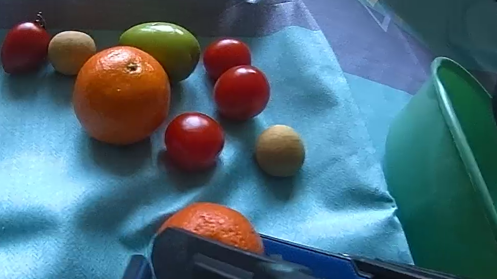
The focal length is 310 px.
1. Moving a pointer rightward across the image, is the orange seen at x=122, y=86 reached after the pale round fruit seen at x=280, y=150?
no
2. To stack the green fruit seen at x=167, y=42 on top of the pale round fruit seen at x=280, y=150, which way across the picture must the green fruit seen at x=167, y=42 be moved, left or right?
right
